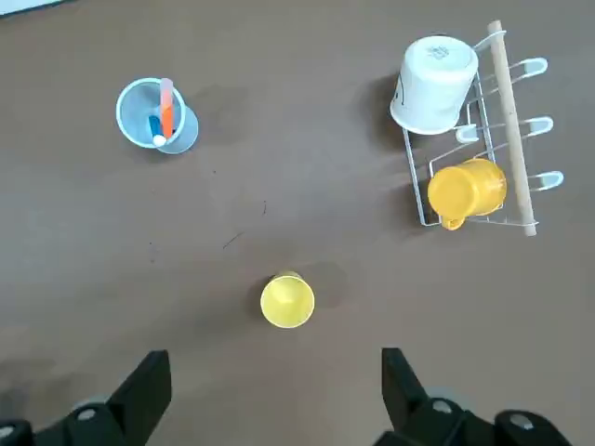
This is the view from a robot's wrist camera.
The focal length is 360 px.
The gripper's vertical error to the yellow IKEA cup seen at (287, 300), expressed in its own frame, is 11.8 cm down.
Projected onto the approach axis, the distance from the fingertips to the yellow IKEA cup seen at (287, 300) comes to 41.9 cm.
